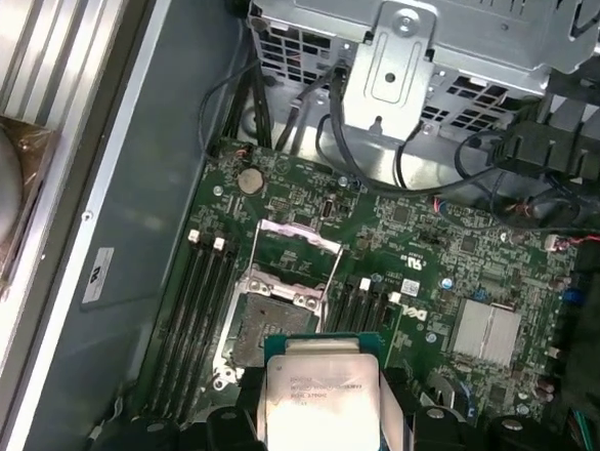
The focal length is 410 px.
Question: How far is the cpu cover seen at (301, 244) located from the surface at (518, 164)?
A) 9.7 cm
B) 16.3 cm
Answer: B)

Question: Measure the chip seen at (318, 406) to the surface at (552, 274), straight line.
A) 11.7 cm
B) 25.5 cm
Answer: B)

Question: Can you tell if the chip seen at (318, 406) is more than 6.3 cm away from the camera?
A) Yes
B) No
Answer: A)

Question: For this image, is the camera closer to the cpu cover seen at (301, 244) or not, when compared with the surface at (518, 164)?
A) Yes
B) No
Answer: B)

